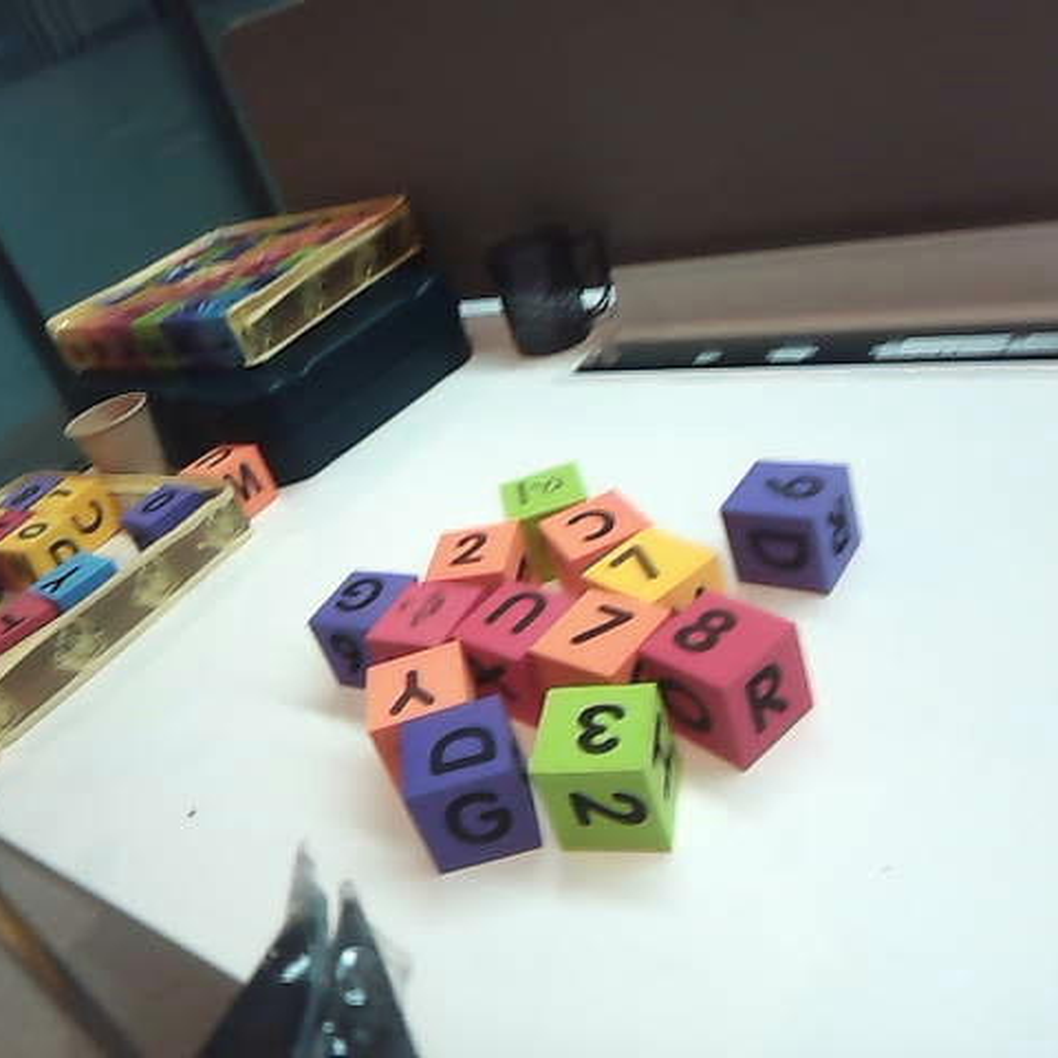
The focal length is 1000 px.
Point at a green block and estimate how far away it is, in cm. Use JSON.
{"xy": [602, 765], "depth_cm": 40.8}
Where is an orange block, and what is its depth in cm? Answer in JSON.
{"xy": [594, 640], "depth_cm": 47.6}
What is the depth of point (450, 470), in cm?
79.1
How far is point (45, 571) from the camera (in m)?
0.84
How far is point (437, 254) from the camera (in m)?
1.04
